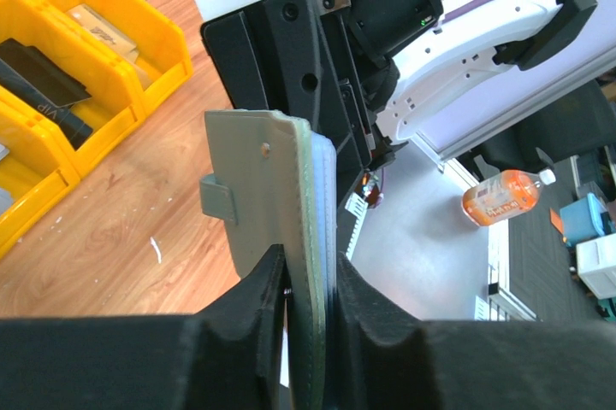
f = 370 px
less depth (the holder @ column 257, row 188 vs the orange bottle @ column 500, row 192)	The holder
required jaw opening for the orange bottle @ column 500, row 192	10 cm
camera-to-black wallet @ column 30, row 81 distance	40 cm
